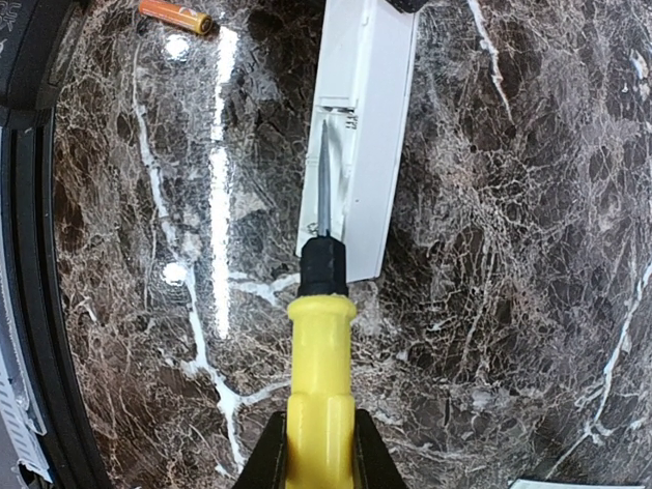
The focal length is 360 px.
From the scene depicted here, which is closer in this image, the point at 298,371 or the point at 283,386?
the point at 298,371

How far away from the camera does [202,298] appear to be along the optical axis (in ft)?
0.538

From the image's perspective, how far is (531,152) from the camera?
0.458ft

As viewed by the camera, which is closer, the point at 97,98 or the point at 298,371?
the point at 298,371

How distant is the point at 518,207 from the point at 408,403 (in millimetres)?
108

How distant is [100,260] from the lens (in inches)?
6.56

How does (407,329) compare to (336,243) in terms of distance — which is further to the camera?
(407,329)

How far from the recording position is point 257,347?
0.543ft

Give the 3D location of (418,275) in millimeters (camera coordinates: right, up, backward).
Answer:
(41, -13, -153)

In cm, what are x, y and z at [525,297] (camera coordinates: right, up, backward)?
(9.5, -2.5, -15.0)

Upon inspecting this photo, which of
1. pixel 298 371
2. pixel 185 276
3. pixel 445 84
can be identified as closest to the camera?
pixel 298 371

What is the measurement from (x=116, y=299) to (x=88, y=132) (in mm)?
93

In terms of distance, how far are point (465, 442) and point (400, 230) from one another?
125 mm

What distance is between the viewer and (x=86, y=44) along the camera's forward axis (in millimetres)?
148

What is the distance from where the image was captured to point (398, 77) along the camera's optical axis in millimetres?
105

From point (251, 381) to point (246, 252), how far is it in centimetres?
6.7

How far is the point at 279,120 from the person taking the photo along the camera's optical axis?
148 mm

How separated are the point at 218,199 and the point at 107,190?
0.216 feet

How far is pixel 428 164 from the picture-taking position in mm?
145

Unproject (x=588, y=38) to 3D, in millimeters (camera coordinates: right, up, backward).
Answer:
(134, 104, -126)

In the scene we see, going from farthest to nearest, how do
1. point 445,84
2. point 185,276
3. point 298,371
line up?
point 185,276 → point 445,84 → point 298,371

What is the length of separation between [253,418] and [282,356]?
0.044 m

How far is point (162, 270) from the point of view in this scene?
16.4 cm
